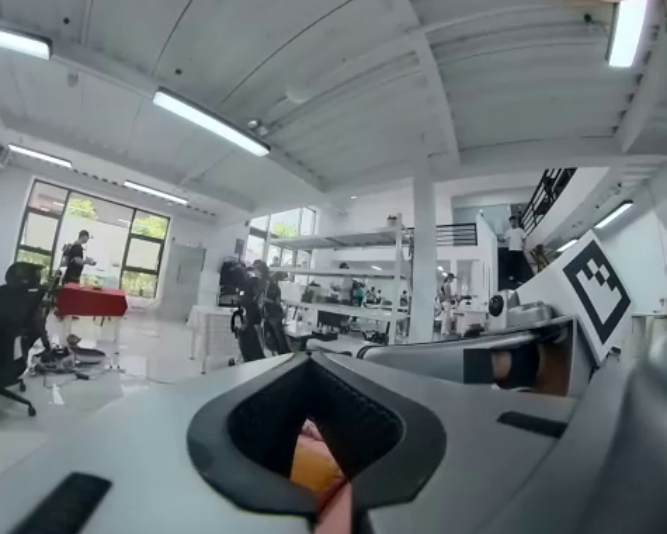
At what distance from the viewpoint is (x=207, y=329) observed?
7.202 ft

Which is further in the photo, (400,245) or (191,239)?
(191,239)

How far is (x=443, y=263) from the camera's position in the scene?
24.567 feet

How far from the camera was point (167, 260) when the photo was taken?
13.266ft

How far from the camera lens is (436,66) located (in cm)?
102.0

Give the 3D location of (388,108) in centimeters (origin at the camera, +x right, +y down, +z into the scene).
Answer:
(56.0, -147.4, 168.7)

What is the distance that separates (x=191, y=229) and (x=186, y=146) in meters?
2.922

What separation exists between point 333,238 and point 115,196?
506.2 cm

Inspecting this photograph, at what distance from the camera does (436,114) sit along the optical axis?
168.4 cm

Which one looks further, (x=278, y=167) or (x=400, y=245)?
(x=278, y=167)

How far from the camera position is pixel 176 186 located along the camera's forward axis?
2.886 meters

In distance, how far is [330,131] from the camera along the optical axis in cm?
204.7

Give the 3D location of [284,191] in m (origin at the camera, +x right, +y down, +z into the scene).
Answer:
(-0.877, -1.364, 3.606)

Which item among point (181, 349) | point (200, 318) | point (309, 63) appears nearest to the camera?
point (309, 63)

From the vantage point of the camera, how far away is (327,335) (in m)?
2.434

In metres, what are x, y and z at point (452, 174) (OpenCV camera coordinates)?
(1.438, -1.051, 2.242)

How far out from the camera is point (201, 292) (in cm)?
470.2

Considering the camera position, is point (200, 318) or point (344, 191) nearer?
point (200, 318)

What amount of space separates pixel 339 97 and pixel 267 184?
2167mm

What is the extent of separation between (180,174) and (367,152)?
3127mm

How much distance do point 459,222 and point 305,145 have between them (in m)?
7.296

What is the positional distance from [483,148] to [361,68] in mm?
1704

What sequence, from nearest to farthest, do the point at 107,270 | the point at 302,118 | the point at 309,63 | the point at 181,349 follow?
1. the point at 309,63
2. the point at 302,118
3. the point at 181,349
4. the point at 107,270
